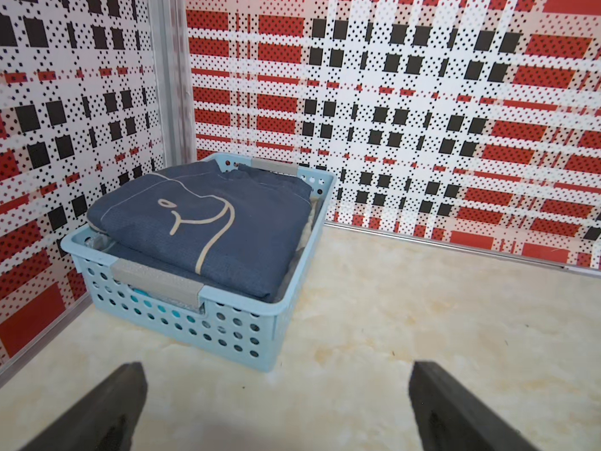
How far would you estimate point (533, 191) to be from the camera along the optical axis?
1.591 ft

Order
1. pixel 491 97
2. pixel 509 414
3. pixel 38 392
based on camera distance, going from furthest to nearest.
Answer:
pixel 491 97 > pixel 509 414 > pixel 38 392

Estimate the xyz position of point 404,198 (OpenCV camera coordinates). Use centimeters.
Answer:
(17.7, -4.6, 51.6)

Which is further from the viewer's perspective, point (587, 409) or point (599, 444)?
point (587, 409)

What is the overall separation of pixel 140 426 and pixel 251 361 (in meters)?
0.09

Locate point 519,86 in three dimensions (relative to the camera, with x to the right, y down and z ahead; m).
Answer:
(0.300, -0.181, 0.421)

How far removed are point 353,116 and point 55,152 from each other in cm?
40.3

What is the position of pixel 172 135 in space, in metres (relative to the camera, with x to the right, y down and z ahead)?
(-0.219, -0.143, 0.464)

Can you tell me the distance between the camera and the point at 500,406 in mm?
266

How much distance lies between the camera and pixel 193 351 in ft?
0.85

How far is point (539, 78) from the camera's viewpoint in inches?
16.28

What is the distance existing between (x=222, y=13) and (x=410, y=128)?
33.5 centimetres

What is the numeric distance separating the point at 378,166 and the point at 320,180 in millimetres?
112

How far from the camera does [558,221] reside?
500 millimetres

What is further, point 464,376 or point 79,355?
point 464,376

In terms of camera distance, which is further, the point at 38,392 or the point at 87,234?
the point at 87,234

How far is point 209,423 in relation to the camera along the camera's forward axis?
21.5cm

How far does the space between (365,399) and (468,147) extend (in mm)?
387

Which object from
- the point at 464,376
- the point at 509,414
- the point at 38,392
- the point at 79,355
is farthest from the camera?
the point at 464,376

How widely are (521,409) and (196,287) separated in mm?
288

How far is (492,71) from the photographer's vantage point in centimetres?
41.6

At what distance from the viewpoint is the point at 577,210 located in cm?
48.9

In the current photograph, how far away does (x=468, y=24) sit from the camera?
0.39m
